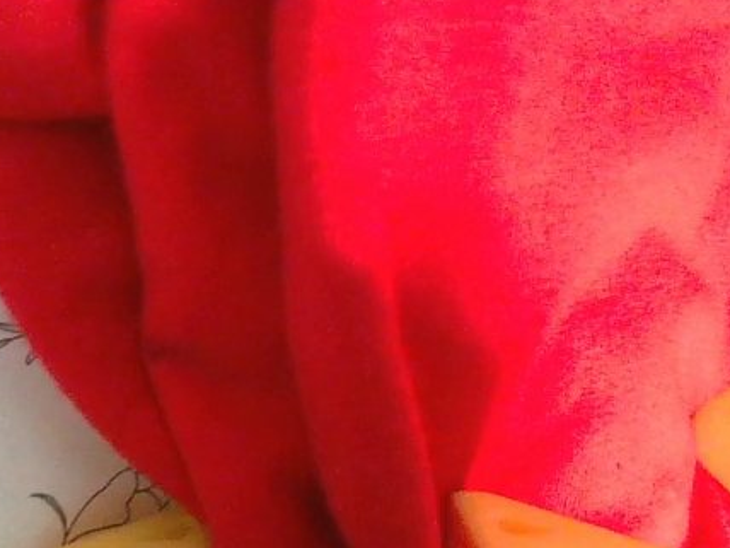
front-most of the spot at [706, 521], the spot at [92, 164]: The spot at [92, 164]
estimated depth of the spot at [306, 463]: 79 millimeters
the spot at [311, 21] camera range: 75 millimeters
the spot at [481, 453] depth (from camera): 89 millimeters
